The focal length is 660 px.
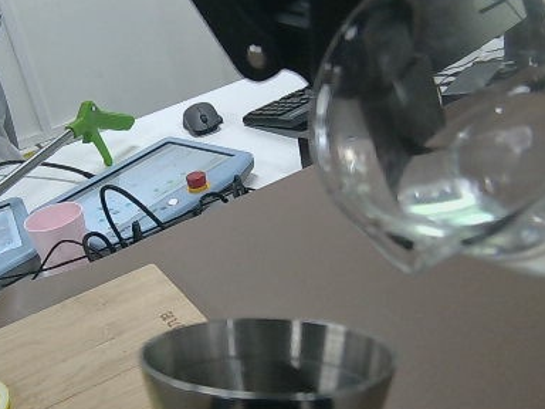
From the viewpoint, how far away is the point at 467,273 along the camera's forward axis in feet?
1.778

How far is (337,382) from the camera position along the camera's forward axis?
0.437 ft

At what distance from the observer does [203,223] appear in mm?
684

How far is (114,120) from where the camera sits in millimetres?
1160

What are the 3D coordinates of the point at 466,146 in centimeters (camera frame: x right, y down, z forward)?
(3.5, -1.0, 12.6)

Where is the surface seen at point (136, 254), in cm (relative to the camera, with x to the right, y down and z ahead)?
(-13.5, 5.0, 64.6)

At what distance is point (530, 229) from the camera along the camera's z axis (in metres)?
0.121

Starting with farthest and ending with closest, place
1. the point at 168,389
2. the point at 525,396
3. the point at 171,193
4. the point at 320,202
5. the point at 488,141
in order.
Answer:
the point at 171,193 → the point at 320,202 → the point at 525,396 → the point at 488,141 → the point at 168,389

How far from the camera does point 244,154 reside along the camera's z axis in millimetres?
1017

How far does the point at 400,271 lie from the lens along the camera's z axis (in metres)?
0.557

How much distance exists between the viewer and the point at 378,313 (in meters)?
0.511

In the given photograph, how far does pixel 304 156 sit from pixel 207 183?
14.3cm

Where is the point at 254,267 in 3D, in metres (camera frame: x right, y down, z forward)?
(-0.016, 0.057, 0.595)

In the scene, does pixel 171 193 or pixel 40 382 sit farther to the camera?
pixel 171 193

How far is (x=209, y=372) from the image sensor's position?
136mm

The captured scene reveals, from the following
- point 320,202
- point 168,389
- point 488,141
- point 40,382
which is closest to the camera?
point 168,389

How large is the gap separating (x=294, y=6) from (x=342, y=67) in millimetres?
27

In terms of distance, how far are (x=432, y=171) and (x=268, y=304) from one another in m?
0.424

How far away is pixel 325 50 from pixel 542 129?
4.3cm

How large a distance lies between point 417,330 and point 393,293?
1.98 inches

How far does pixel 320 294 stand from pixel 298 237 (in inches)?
3.85

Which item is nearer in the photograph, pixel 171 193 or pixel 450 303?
pixel 450 303

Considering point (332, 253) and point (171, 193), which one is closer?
point (332, 253)
